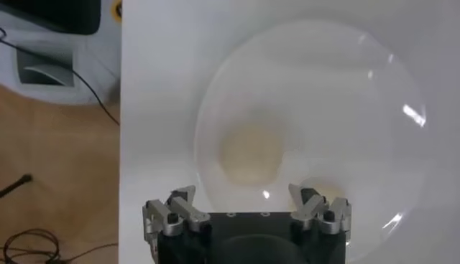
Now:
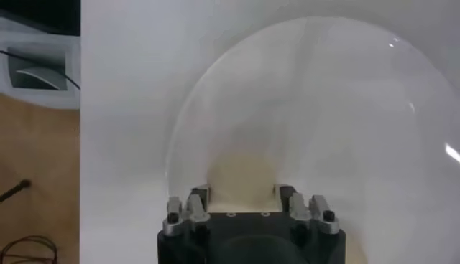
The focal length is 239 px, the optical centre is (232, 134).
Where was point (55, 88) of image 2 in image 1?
[62, 84]
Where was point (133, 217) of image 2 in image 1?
[164, 181]
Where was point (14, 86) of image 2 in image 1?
[22, 82]
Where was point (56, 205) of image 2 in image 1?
[57, 199]
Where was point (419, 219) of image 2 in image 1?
[392, 183]
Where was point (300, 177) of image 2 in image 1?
[298, 149]
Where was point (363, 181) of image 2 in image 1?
[348, 152]
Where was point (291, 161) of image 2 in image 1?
[291, 136]
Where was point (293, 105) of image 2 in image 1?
[293, 90]
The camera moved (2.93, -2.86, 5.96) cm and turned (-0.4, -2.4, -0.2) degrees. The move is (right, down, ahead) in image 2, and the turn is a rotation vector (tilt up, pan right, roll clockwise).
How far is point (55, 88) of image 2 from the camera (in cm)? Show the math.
Match in image 1: (62, 84)
Lens distortion: small
With the camera's turn undone = (62, 84) rotated by (0.4, 2.4, 0.2) degrees = (77, 83)
Disparity in x = 77 - 55 = 22 px
Pixels from centre = 77 - 232 = -155 px
Depth = (focal length × move right - pixels from centre × move ahead) / disparity = (239 × 2.93 - (-155) × 5.96) / 22 = (700.27 - (-923.8)) / 22 = 1624.07 / 22 = 73.8 cm
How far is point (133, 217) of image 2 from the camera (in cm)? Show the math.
Match in image 1: (164, 181)
Lens distortion: small
With the camera's turn undone = (164, 181) rotated by (0.4, 2.4, 0.2) degrees = (175, 179)
Disparity in x = 175 - 133 = 42 px
Pixels from centre = 175 - 232 = -57 px
Depth = (focal length × move right - pixels from centre × move ahead) / disparity = (239 × 2.93 - (-57) × 5.96) / 42 = (700.27 - (-339.72)) / 42 = 1039.99 / 42 = 24.8 cm
